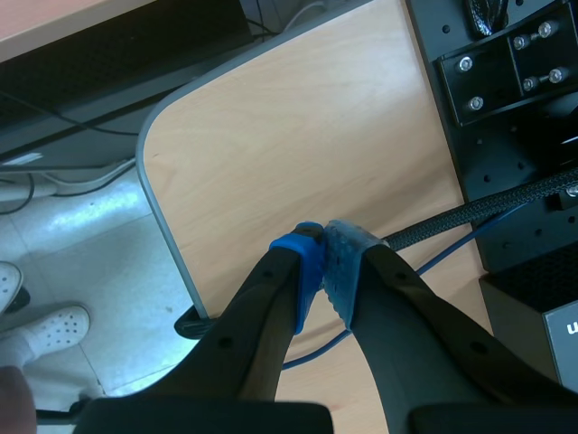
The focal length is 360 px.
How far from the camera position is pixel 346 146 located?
280mm

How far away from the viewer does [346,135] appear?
27.9 centimetres

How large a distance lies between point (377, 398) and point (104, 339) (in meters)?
0.931

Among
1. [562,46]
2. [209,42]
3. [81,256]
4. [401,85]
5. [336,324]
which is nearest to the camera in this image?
[562,46]

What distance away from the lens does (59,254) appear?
0.961 metres

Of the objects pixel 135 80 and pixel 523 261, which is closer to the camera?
pixel 523 261

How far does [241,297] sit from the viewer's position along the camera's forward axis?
0.280 ft

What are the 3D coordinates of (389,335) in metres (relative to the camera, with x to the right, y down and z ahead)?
(0.026, 0.029, 0.092)

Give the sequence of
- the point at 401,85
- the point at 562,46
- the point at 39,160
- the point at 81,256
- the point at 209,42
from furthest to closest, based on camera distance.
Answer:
the point at 81,256 → the point at 39,160 → the point at 209,42 → the point at 401,85 → the point at 562,46

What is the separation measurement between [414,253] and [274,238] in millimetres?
119

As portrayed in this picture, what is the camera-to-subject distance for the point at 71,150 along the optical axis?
1.965 ft

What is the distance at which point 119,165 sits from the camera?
0.925 metres

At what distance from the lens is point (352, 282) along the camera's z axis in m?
0.112

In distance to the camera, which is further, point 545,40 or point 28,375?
point 28,375

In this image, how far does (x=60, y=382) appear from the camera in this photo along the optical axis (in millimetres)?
1016

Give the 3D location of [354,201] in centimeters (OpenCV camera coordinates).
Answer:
(5.1, -1.8, 28.8)

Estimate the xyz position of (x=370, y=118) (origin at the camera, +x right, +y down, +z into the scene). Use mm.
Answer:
(62, -82, 278)

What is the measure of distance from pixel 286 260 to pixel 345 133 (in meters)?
0.199

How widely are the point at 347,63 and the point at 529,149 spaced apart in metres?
0.162

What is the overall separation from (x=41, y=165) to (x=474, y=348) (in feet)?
2.516

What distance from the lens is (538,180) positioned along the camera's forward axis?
0.243 metres

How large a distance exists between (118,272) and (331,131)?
0.888 metres

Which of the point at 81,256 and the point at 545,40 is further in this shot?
the point at 81,256
